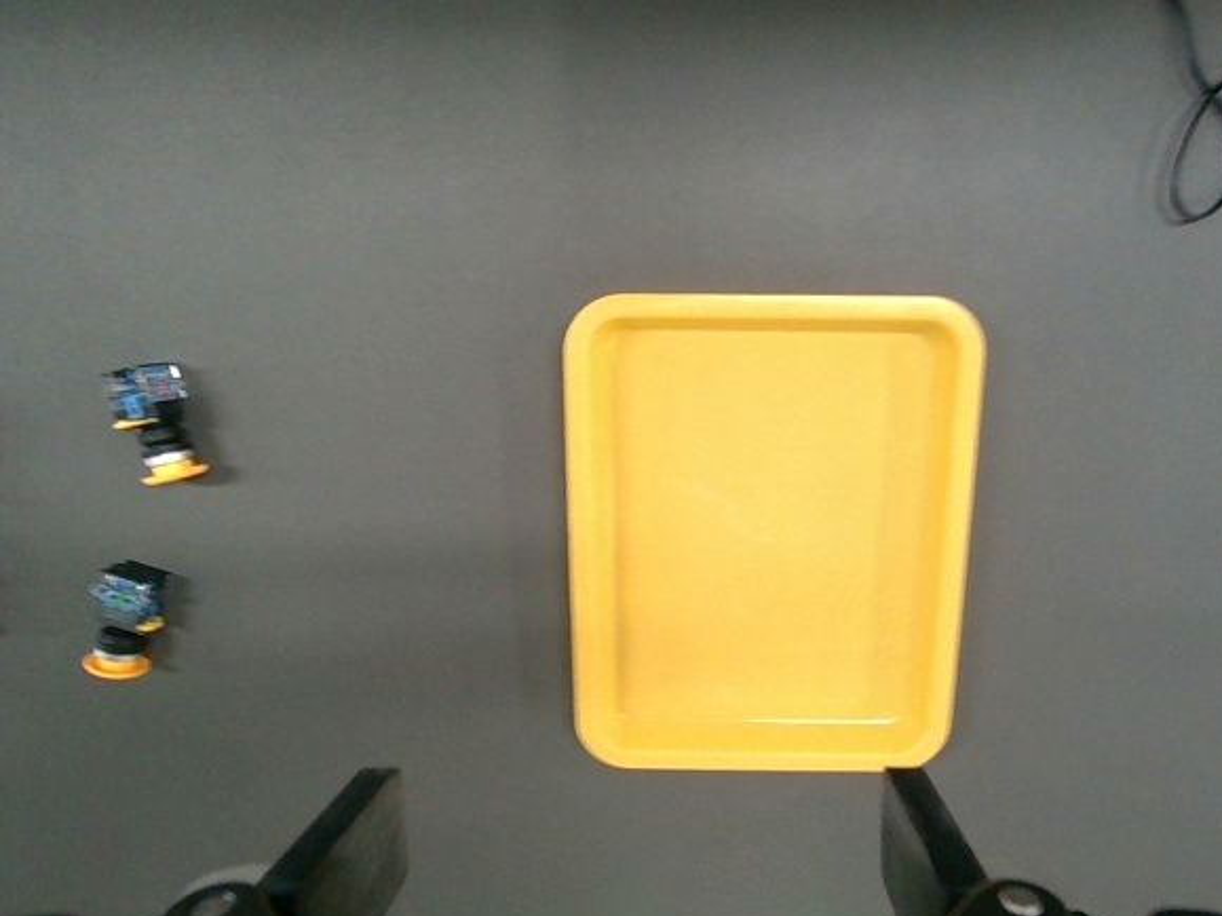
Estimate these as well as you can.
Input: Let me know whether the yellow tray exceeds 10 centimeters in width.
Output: Yes
